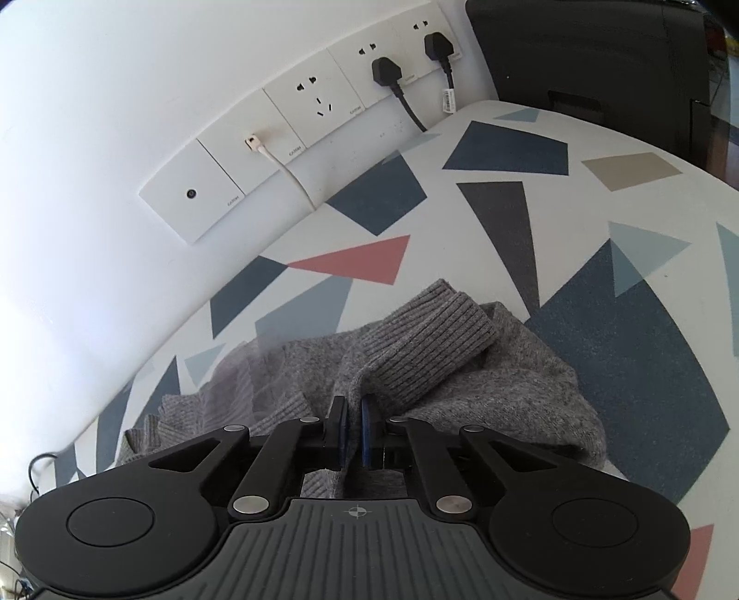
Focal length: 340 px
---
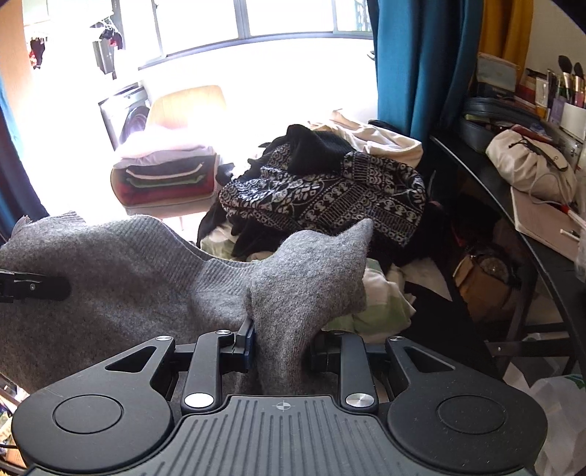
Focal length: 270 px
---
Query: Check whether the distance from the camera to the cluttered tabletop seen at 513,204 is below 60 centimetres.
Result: yes
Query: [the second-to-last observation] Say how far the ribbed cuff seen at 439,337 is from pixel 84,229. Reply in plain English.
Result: The 3D distance between the ribbed cuff seen at 439,337 and pixel 84,229 comes to 37.7 centimetres.
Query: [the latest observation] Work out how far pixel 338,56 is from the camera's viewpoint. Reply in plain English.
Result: The depth of pixel 338,56 is 157.5 centimetres.
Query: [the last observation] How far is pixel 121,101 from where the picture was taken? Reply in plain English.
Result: The picture puts pixel 121,101 at a depth of 142.9 centimetres.
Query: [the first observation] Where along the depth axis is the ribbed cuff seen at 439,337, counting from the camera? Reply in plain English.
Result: The distance from the camera to the ribbed cuff seen at 439,337 is 14.5 centimetres.
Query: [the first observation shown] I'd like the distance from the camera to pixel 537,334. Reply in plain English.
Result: Measured from the camera, pixel 537,334 is 18.1 centimetres away.
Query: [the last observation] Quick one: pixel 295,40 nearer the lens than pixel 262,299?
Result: no
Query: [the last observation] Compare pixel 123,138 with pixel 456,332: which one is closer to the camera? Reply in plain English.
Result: Checking pixel 123,138 against pixel 456,332, the one with less depth is pixel 456,332.
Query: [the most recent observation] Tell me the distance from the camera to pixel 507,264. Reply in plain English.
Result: The distance from the camera to pixel 507,264 comes out to 63.6 centimetres.
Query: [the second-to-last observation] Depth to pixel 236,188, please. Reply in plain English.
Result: The camera sees pixel 236,188 at a depth of 34.1 centimetres.
